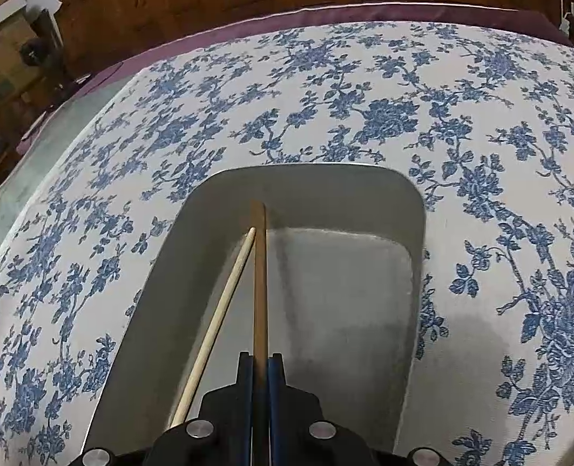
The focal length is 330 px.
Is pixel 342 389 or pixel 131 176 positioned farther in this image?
pixel 131 176

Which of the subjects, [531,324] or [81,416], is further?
[81,416]

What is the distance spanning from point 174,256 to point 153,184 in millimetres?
155

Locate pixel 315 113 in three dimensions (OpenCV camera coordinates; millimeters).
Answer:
(27, -111, 293)

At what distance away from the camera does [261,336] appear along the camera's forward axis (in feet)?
0.406

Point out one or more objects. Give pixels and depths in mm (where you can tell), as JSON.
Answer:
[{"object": "brown chopstick", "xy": [258, 286], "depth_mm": 145}, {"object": "pale chopstick", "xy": [216, 323], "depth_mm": 182}, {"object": "metal tray", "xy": [418, 220]}]

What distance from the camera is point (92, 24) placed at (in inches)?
46.37

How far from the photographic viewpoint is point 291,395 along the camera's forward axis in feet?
0.298

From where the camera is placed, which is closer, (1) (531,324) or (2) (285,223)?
(1) (531,324)

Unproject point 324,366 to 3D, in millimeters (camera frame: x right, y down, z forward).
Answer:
(20, 66, 155)

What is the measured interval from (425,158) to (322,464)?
215 mm

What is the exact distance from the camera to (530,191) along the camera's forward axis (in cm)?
18.5

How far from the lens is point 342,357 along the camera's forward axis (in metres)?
0.156

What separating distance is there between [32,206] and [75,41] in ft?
4.862

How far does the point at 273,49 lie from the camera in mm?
428

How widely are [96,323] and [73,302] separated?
0.145ft

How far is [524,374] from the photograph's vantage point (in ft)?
0.405

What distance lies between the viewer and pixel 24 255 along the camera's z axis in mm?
313
